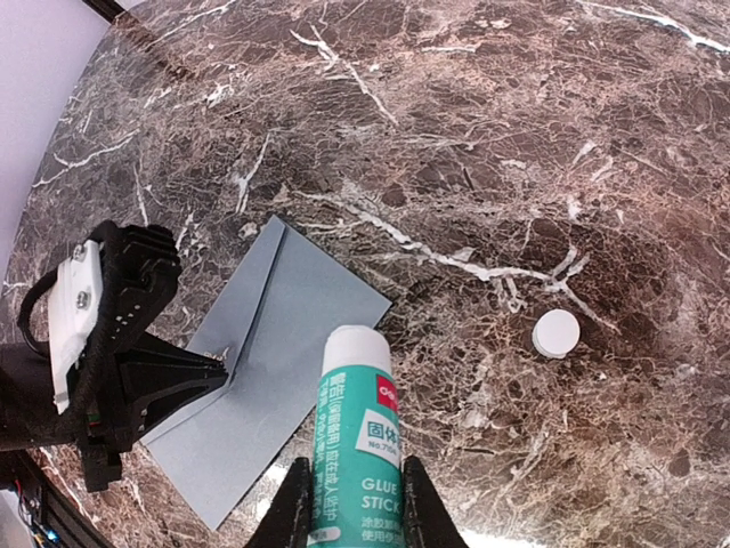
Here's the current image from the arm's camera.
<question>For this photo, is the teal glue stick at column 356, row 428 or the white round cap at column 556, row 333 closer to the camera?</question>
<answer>teal glue stick</answer>
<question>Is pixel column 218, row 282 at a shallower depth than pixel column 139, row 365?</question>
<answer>No</answer>
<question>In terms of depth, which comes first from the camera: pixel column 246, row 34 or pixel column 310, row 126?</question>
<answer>pixel column 310, row 126</answer>
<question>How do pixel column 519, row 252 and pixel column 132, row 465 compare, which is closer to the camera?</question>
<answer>pixel column 519, row 252</answer>
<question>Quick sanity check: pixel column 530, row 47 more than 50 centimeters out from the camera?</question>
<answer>No</answer>
